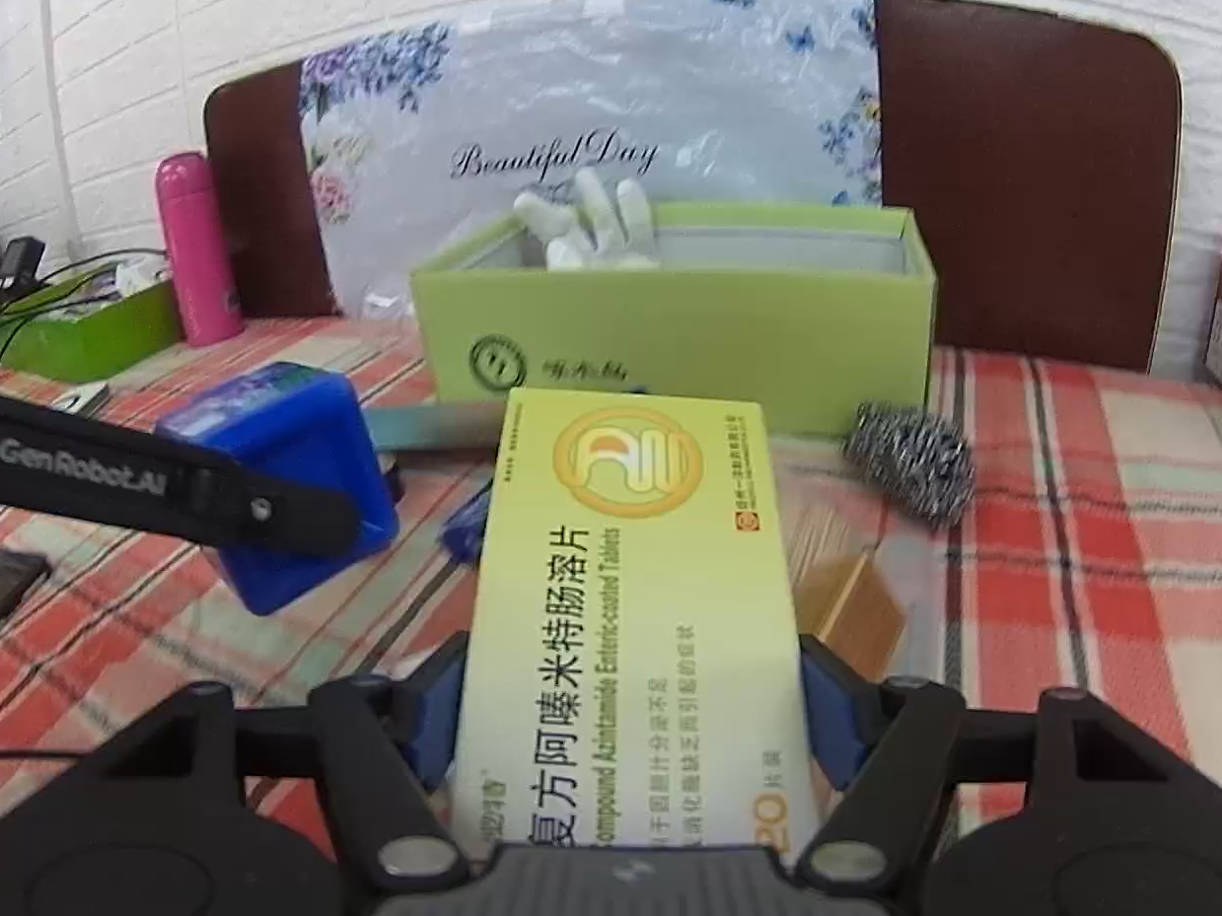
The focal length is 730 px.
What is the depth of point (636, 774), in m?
0.111
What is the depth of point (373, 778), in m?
0.069
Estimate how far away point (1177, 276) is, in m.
0.401
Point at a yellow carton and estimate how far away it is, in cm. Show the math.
Position in the image: (631, 672)
Edge pixels: (474, 622), (793, 625)
Apparent span = √((793 − 474)² + (625 − 622)²) = 319 px
Physical span ≈ 5.8 cm
Depth = focal length × physical span / apparent span = 730 × 5.8 / 319 = 13.3 cm
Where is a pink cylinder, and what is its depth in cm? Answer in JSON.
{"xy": [187, 205], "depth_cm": 57.7}
